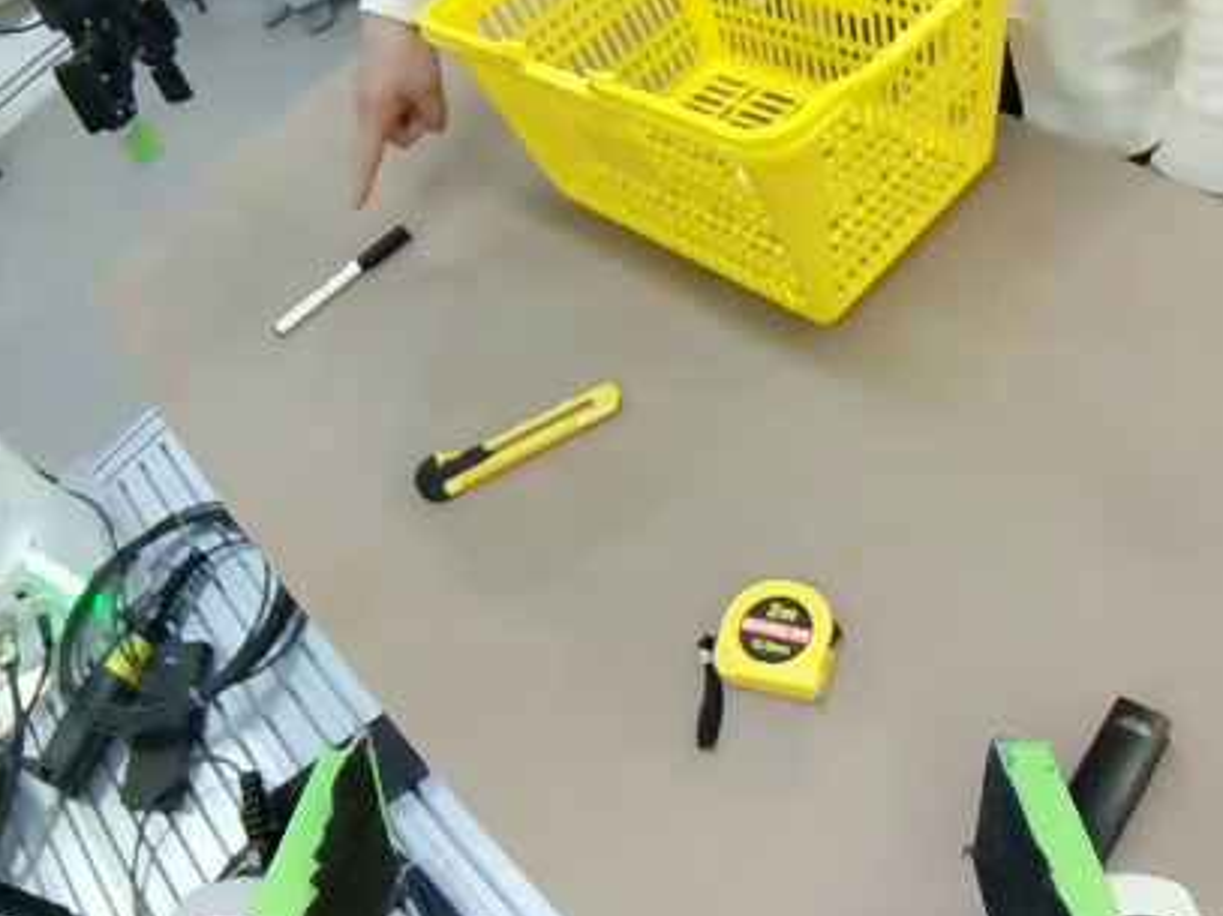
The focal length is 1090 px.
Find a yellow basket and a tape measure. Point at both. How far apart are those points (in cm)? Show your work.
Yellow basket: pixel (746, 55), depth: about 85.4 cm
Tape measure: pixel (773, 644), depth: about 54.6 cm
Gap across the image: about 41.4 cm
Depth gap = 85.4 - 54.6 = 30.8 cm
Distance = sqrt(gap across the image^2 + depth gap^2) = sqrt(41.4^2 + 30.8^2) = 51.6 cm
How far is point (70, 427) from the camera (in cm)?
244.2
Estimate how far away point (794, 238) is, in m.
0.595
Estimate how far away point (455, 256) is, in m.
0.844
